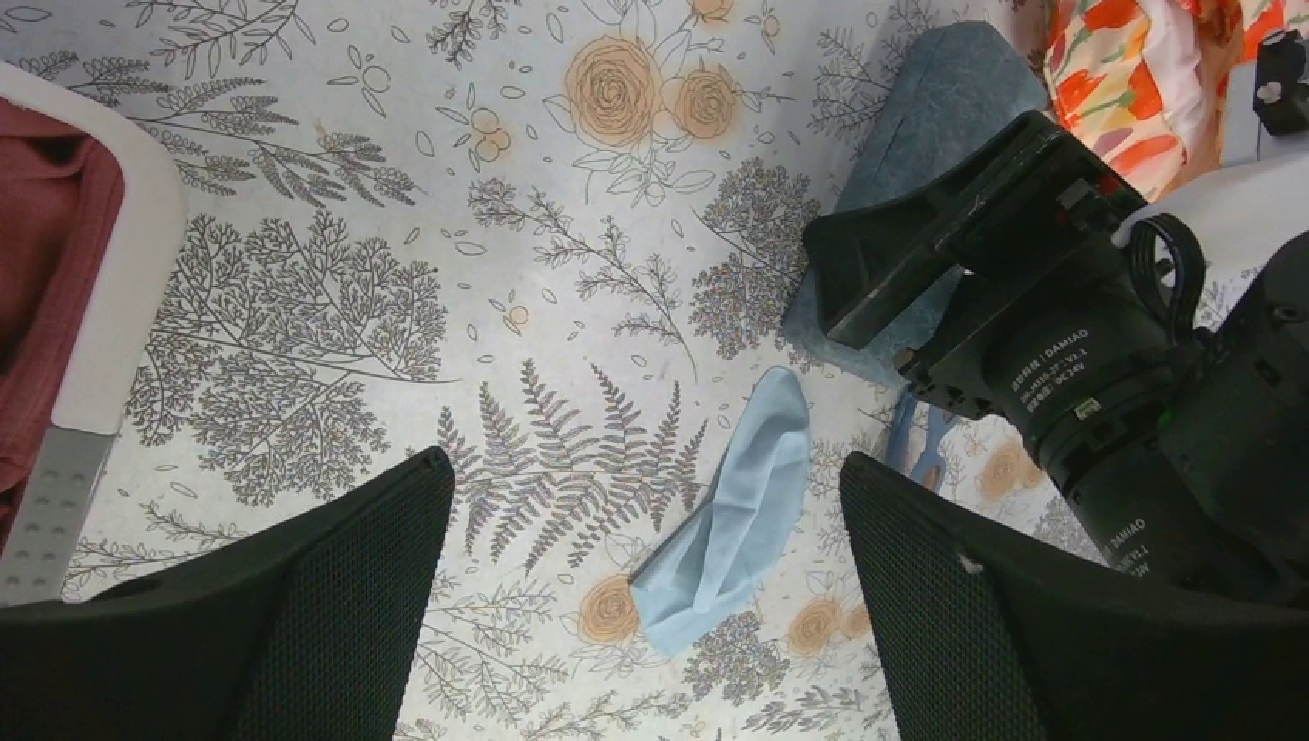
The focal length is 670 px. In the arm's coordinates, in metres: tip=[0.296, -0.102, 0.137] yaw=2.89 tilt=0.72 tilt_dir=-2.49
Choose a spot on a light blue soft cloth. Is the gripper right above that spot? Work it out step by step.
Light blue soft cloth: at (733, 510)
Where the gripper would land: (490, 329)
Gap right in the picture ~ 0.111 m
Gap up in the picture ~ -0.104 m
Picture right, in the arm's axes = (cos(yaw), sin(yaw)) = (cos(2.89), sin(2.89)) = (-0.969, 0.249)
Picture up, in the arm's axes = (-sin(yaw), cos(yaw)) = (-0.249, -0.969)
Move = gap right * picture right + gap up * picture up = 0.111 * (-0.969, 0.249) + (-0.104) * (-0.249, -0.969) = (-0.082, 0.128) m
New position = tip + move = (0.296, -0.102) + (-0.082, 0.128) = (0.214, 0.026) m
Length of the move = sqrt((-0.082)**2 + 0.128**2) = 0.152 m
Lined up (within 0.02 m)? 0.152 >= 0.02, so no
